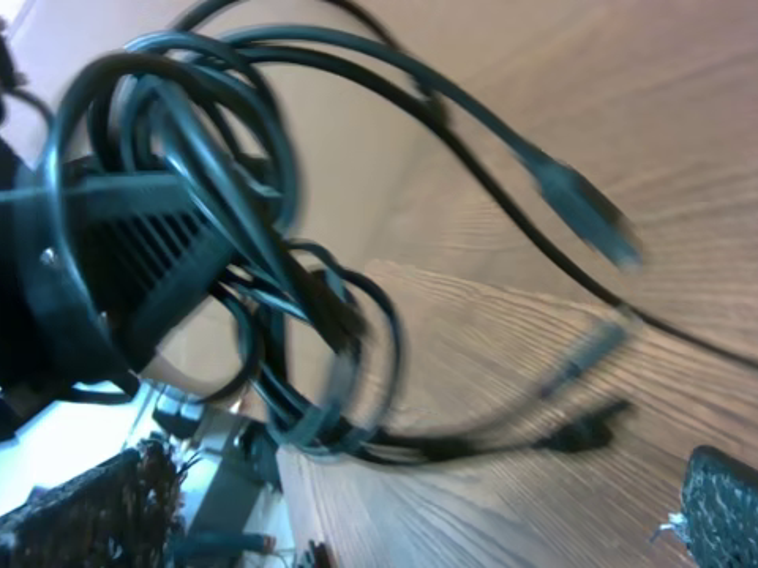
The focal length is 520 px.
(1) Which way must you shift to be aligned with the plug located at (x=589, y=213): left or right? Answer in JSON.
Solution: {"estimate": "right"}
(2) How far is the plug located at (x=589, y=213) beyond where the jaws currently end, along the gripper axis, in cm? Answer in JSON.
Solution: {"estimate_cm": 6.2}
